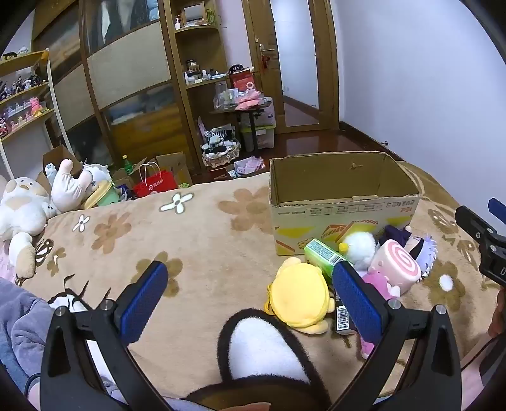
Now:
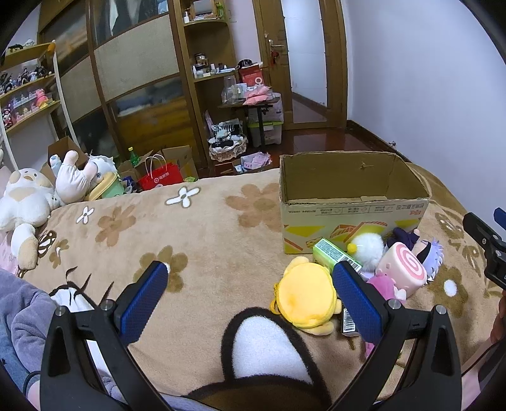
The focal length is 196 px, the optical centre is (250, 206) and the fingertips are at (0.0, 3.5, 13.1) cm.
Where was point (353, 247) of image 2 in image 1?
[344, 246]
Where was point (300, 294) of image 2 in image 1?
[293, 295]
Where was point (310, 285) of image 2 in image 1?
[302, 285]
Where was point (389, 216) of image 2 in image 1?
[380, 214]
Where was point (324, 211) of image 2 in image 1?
[314, 211]
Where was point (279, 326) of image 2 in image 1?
[274, 326]
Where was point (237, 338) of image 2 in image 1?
[233, 339]
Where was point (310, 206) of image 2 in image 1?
[299, 208]
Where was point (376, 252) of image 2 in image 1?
[368, 251]
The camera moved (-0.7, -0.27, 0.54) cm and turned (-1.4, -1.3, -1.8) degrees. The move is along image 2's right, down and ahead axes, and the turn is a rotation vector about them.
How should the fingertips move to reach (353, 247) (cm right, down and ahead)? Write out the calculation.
Match in image 1: (344, 246)
Lens distortion: too large to triangulate
Estimated depth ≈ 24.8 cm
Right of the camera ≈ 14.8 cm
Down from the camera ≈ 5.9 cm
Offset = (right, down, depth) - fingertips = (14.8, 5.9, 24.8) - (0.0, 3.5, 13.1) = (14.8, 2.4, 11.7) cm
Between the fingers? no
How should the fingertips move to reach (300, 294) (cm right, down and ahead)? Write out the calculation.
Match in image 1: (293, 295)
Lens distortion: small
Corrected for the turn = (293, 295) rotated by (1.4, 1.3, 1.8) degrees = (294, 291)
Disparity in x = 294 - 300 = -6 px, too small to triangulate
Estimated depth ≈ 21.8 cm
Right of the camera ≈ 6.1 cm
Down from the camera ≈ 10.9 cm
Offset = (right, down, depth) - fingertips = (6.1, 10.9, 21.8) - (0.0, 3.5, 13.1) = (6.1, 7.4, 8.7) cm
Between the fingers? no
